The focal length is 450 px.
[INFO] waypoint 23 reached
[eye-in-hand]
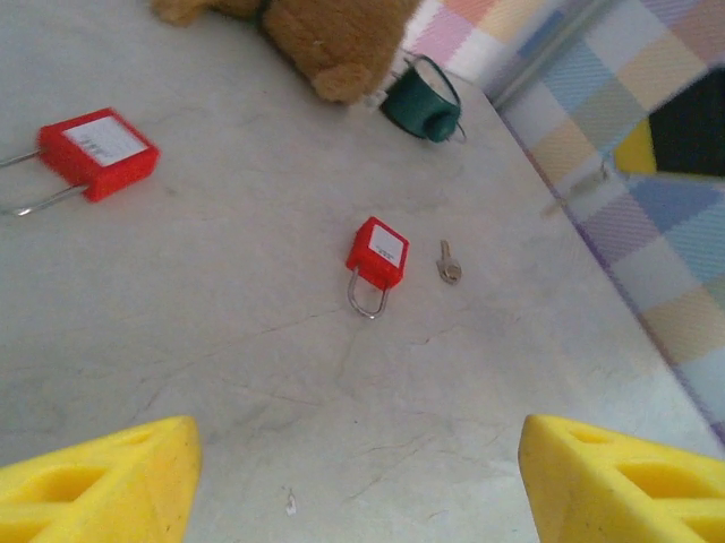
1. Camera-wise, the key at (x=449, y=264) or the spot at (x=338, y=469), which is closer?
the spot at (x=338, y=469)
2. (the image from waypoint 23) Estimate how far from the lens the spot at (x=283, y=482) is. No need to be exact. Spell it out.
twenty-one centimetres
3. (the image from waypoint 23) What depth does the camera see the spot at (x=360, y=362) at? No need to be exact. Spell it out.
twenty-eight centimetres
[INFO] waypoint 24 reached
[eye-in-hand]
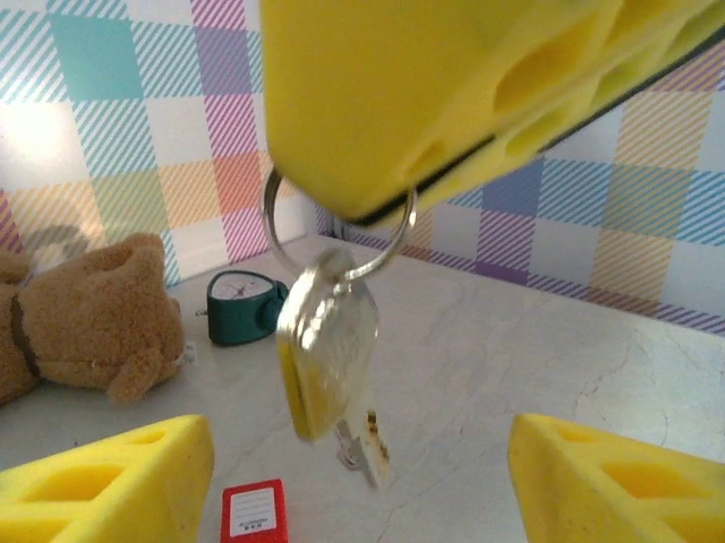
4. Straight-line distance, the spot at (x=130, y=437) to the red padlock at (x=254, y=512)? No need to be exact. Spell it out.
twenty-three centimetres
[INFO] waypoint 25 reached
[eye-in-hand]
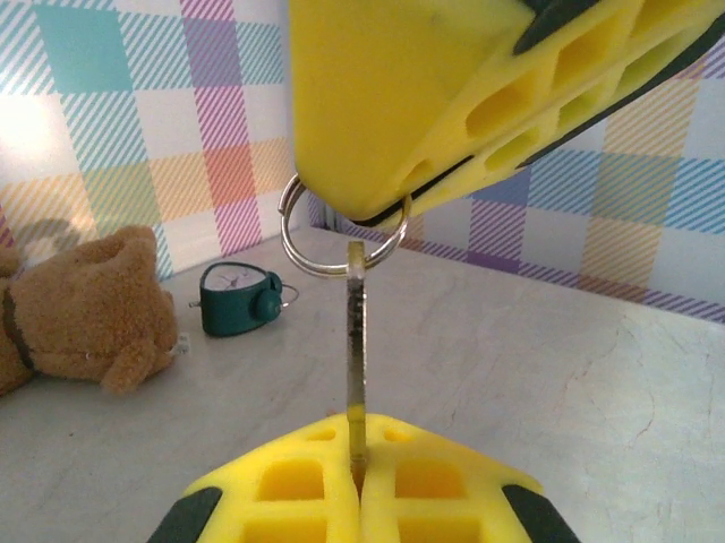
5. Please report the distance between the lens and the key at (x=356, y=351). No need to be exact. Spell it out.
seven centimetres
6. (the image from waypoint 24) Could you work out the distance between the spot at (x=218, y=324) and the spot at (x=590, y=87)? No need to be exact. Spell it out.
forty-six centimetres
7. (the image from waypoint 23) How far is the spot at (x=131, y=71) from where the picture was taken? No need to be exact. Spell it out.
thirty-one centimetres
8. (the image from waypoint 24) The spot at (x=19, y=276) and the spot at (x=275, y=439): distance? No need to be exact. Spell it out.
thirty-one centimetres
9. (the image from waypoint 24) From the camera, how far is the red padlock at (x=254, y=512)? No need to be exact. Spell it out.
twenty-seven centimetres
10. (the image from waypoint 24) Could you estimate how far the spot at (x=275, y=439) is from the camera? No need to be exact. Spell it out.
thirty-six centimetres
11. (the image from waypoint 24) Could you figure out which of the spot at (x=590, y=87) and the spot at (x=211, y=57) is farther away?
the spot at (x=211, y=57)
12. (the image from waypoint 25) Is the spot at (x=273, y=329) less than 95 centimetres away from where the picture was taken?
yes
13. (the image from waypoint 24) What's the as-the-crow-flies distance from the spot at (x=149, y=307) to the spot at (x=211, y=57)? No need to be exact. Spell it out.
forty-two centimetres
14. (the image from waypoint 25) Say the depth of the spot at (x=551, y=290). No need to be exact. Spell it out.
fifty-eight centimetres
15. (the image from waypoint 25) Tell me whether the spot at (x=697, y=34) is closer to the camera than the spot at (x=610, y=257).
yes
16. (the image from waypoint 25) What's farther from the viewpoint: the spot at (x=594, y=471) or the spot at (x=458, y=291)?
the spot at (x=458, y=291)
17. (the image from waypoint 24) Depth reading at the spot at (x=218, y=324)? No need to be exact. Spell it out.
forty-eight centimetres
